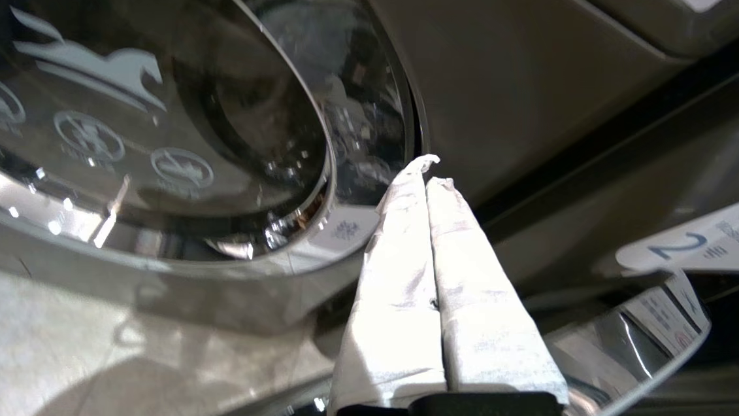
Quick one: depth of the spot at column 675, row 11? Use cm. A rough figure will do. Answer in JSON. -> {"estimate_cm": 19}
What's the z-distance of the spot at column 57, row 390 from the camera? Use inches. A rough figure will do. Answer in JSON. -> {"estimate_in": 29}
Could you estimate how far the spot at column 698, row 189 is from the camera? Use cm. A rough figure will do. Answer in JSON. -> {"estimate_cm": 29}
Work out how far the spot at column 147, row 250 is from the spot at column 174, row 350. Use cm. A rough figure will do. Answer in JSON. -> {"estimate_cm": 44}
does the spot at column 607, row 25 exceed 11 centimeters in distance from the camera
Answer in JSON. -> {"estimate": true}
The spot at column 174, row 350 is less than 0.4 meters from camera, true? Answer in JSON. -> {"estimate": false}
